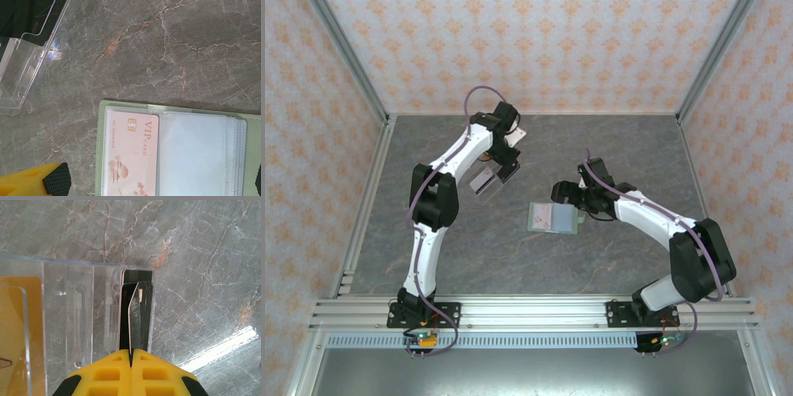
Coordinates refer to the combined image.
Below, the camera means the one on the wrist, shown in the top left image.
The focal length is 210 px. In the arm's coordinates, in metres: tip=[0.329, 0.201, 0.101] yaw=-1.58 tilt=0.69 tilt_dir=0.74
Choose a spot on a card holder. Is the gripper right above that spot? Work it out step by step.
Card holder: at (102, 149)
Spot straight below the gripper: (212, 141)
Offset right in the picture ≈ -0.112 m
Offset up in the picture ≈ -0.018 m
Picture right, in the arm's axes = (cos(yaw), sin(yaw)) = (cos(-1.58), sin(-1.58)) = (-0.009, -1.000)
Picture up, in the arm's axes = (-sin(yaw), cos(yaw)) = (1.000, -0.009)
Move = offset right × picture right + offset up × picture up = -0.112 × (-0.009, -1.000) + (-0.018) × (1.000, -0.009) = (-0.017, 0.112) m
New position = tip + move = (0.329, 0.201) + (-0.017, 0.112) = (0.312, 0.313) m
Length of the move = √((-0.017)² + 0.112²) = 0.113 m
Lined up (within 0.02 m)? 0.113 ≥ 0.02, so no
